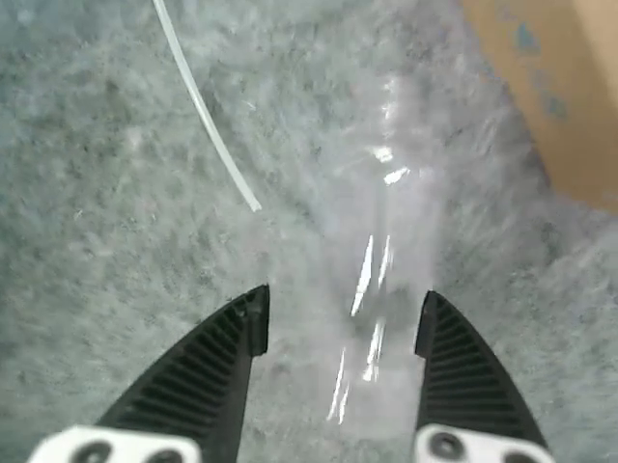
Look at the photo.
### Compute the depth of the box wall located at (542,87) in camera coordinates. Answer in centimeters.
~14.0 centimetres

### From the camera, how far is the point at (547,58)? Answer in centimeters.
~12.8 centimetres

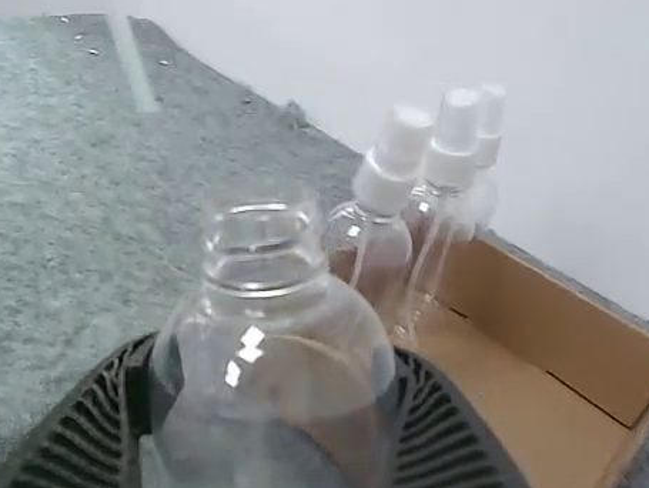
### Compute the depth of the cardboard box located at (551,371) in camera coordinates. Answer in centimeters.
~36.7 centimetres

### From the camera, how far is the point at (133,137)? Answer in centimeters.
~48.1 centimetres

